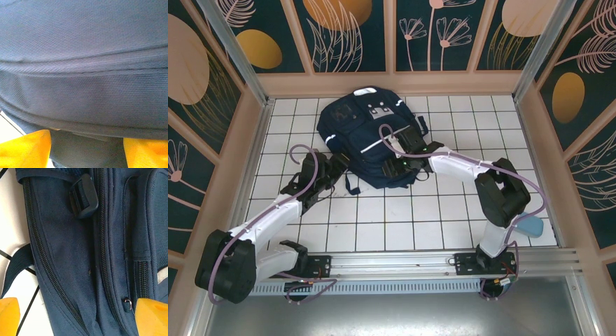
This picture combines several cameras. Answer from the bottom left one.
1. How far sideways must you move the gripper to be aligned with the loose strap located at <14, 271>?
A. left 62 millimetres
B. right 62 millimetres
A.
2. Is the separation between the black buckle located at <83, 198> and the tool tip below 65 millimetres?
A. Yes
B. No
B.
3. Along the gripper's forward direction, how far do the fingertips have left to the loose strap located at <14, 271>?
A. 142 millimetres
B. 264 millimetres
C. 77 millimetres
C.
